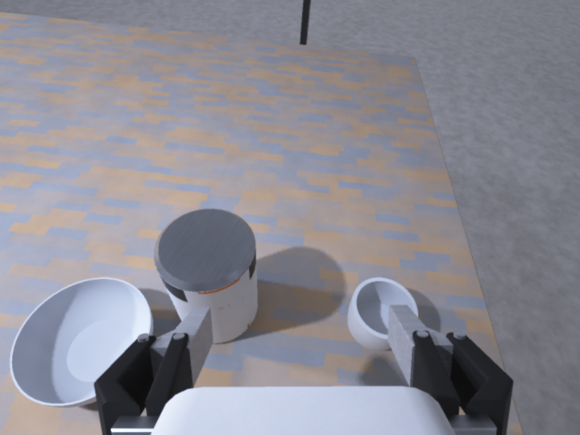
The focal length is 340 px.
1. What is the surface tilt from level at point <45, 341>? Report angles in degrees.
49
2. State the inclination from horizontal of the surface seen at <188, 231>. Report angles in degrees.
0
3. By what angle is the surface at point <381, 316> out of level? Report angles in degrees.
0
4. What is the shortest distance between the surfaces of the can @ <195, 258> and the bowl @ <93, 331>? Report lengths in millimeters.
20
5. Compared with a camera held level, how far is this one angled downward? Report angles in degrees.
51
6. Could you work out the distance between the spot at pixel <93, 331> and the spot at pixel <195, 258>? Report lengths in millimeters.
150
